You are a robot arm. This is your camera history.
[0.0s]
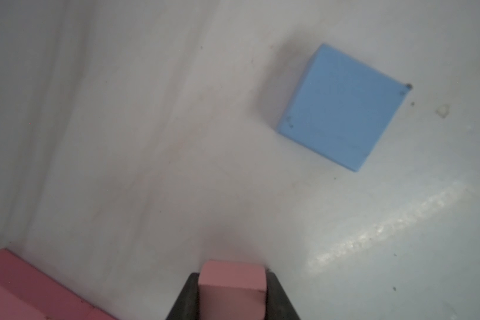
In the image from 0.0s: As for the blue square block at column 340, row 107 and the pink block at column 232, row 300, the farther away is the pink block.
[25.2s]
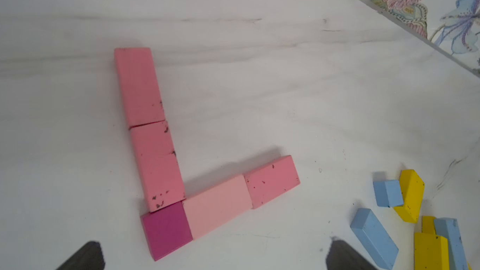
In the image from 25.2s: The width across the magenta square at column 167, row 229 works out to 3.2 cm.
